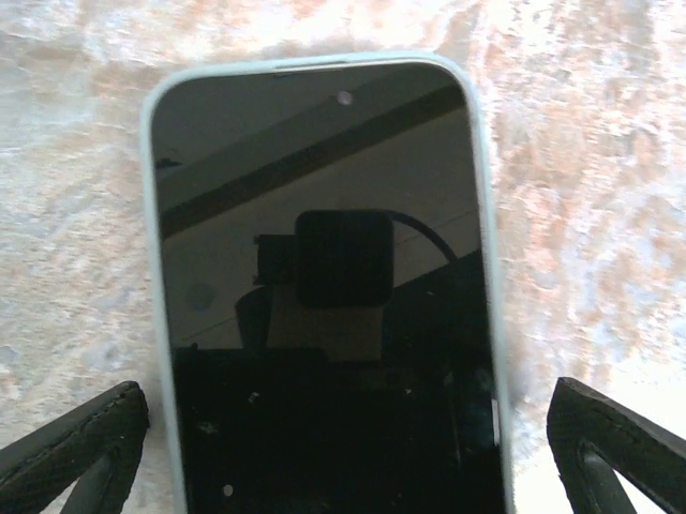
Input: If I drew a straight line from the point at [182, 102] to the point at [113, 90], how long would it be in cm? Answer in JSON.
Output: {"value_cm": 2.1}
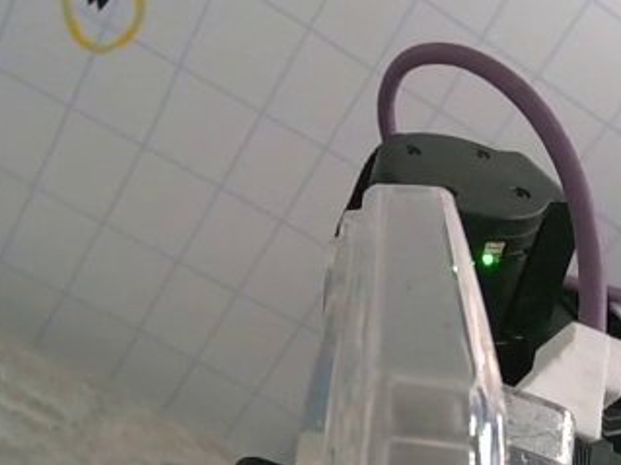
Input: If I drew a straight line from the point at [234, 111] to the point at [164, 86], how long would it be in cm? Answer in JSON.
Output: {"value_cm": 6.4}
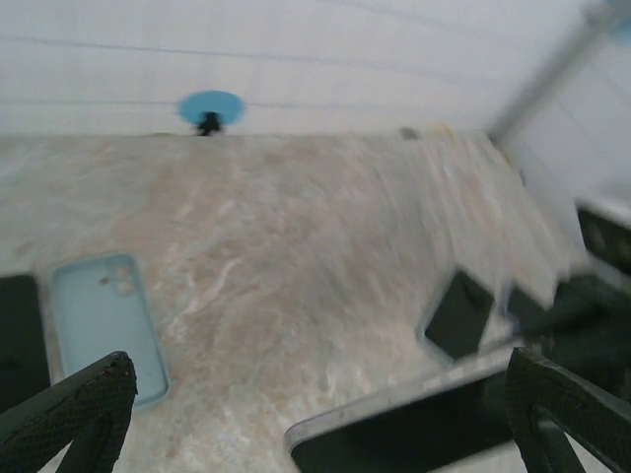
Input: If I drew a straight line from the point at [495, 30] to the point at [372, 137], how long would it be in cm? Answer in JSON.
Output: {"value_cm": 25.0}
